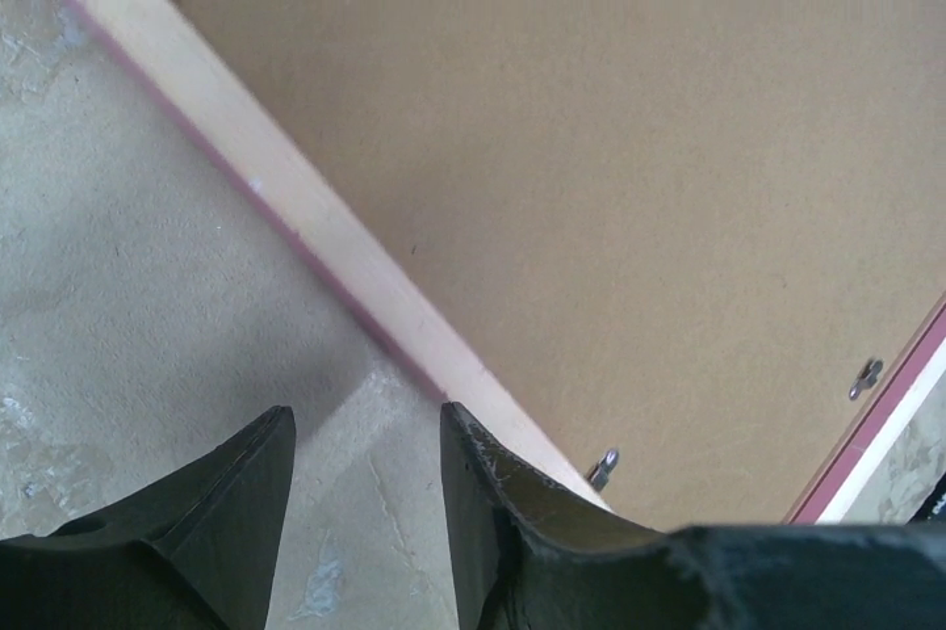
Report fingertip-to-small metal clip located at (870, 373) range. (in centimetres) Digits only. 26.7
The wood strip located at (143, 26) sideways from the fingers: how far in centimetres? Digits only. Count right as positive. -5.5
